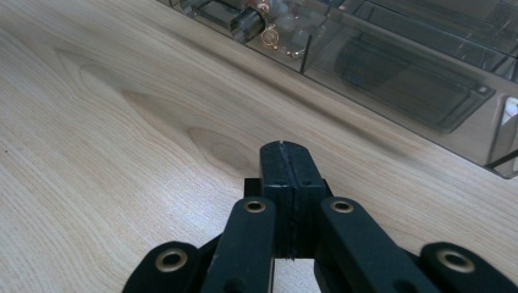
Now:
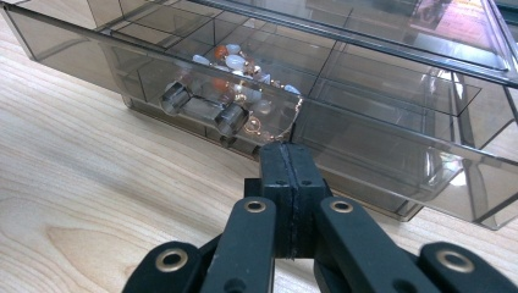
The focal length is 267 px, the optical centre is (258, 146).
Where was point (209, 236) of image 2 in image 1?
[261, 116]
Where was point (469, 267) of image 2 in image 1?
on the gripper
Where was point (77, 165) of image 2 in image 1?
[145, 48]
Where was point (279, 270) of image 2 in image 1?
[321, 150]
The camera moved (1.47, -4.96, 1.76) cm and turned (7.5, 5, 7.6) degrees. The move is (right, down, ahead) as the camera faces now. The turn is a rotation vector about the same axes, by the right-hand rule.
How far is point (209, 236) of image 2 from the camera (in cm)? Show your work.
Match in image 1: (261, 116)
Lens distortion: small
With the camera's turn undone = (261, 116) rotated by (-7.5, -5, -7.6) degrees = (236, 152)
Disparity in y = 152 - 236 = -84 px
Pixels from centre = 152 - 146 = 6 px
Depth = (focal length · move down - pixels from centre · move ahead) / disparity = (267 · (-4.96) - 6 · 1.76) / (-84) = (-1324.32 - 10.56) / (-84) = -1334.88 / (-84) = 15.9 cm
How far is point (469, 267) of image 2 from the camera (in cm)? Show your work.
Match in image 1: it moves with the camera, so can't triangulate
Depth ≈ 5.2 cm
